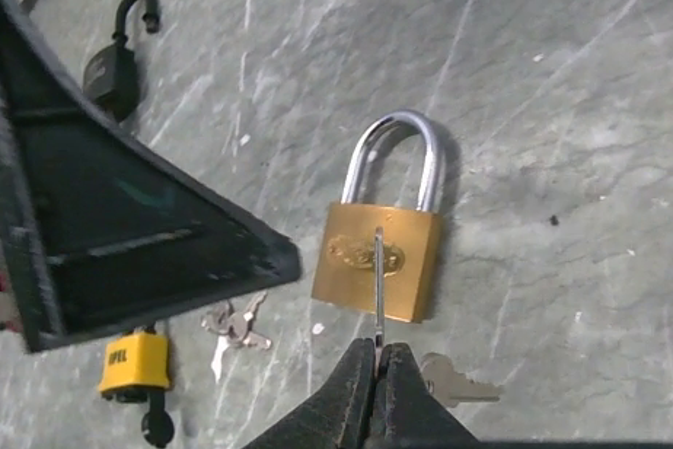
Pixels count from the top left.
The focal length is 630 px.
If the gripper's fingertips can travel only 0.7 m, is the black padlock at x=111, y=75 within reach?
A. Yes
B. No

A. Yes

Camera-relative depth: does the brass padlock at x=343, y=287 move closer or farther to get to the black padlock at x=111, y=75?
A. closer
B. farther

B. farther

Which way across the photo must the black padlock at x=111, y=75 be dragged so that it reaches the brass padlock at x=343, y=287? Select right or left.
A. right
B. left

A. right

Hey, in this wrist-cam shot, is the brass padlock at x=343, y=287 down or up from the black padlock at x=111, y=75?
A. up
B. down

B. down

